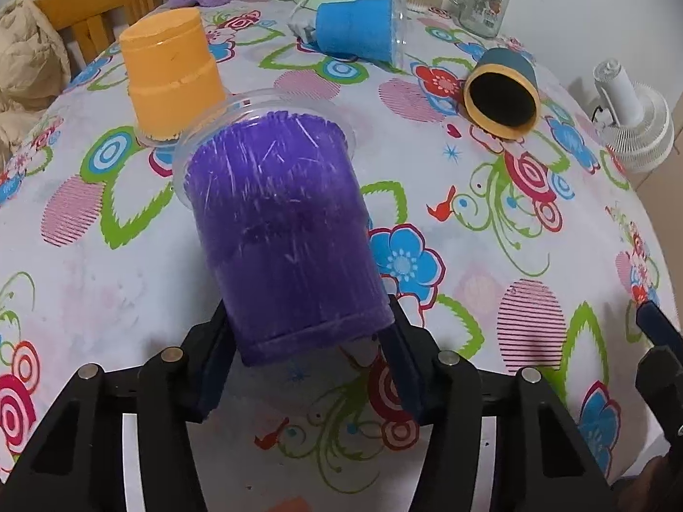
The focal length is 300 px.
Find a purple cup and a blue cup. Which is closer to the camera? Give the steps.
Purple cup: at (285, 231), depth ≈ 8.0 cm
Blue cup: at (357, 28), depth ≈ 22.0 cm
Comparison: 8.0 < 22.0
Closer to the camera: purple cup
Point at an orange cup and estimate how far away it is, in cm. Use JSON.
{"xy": [171, 71], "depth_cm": 14.4}
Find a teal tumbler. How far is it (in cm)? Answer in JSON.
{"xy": [500, 96], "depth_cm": 21.4}
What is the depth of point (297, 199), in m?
0.082
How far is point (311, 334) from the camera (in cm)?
7.4
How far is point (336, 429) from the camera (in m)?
0.099
